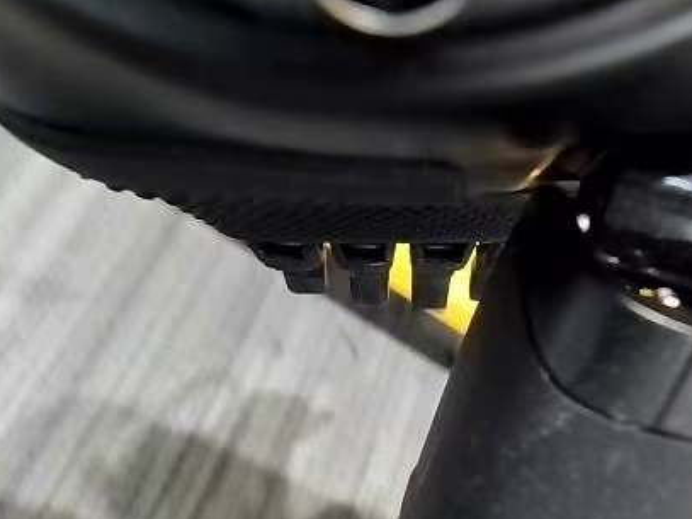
Input: Which is at less depth: the spot at pixel (191,451) or the spot at pixel (432,492)?
Output: the spot at pixel (432,492)
Input: Now find how far the spot at pixel (346,336) is from the spot at pixel (191,451).
Output: approx. 0.229 m
Input: Camera distance of the spot at pixel (449,484)?
Output: approx. 0.064 m
Input: Need to know if the spot at pixel (235,387) is further from the camera than the spot at pixel (419,502). Return a boolean.
Output: true
Input: Distance of the spot at pixel (346,336) from the lens?
Output: approx. 0.670 m
Input: If I'm looking through this camera, how far away is the spot at pixel (363,494)?
Output: approx. 0.597 m
